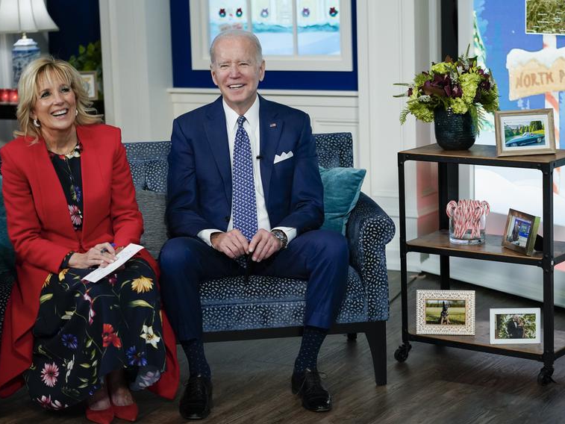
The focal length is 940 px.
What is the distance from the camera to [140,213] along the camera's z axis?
129 inches

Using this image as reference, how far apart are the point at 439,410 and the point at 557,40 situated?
1.76m

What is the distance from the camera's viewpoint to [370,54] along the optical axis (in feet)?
14.9

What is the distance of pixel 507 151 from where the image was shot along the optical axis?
320 cm

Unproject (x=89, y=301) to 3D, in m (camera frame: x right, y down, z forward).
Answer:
(-0.59, 0.27, 2.88)

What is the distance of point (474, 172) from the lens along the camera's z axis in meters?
4.39

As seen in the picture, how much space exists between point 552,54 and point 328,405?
1.87m

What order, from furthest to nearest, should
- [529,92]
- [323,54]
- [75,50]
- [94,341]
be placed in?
[75,50] > [323,54] > [529,92] > [94,341]

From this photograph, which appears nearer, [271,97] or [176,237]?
[176,237]

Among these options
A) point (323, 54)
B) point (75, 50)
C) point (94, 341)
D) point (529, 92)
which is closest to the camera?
point (94, 341)

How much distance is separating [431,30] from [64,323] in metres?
2.41

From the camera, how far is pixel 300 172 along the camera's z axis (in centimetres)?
329

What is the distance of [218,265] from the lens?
316 centimetres

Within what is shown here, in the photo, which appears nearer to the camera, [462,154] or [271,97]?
[462,154]

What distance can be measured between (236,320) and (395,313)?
3.74 feet

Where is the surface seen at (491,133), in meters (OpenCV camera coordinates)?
(0.95, -0.35, 4.28)

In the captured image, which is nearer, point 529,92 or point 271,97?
point 529,92

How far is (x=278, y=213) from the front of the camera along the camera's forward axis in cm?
328

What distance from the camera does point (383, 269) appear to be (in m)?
3.15

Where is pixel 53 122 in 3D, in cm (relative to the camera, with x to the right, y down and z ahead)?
(-75, -29, 308)

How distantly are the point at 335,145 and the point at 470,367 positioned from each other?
38.1 inches

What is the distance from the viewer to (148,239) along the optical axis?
3.32 m

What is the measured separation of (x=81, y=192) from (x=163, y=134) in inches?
92.3
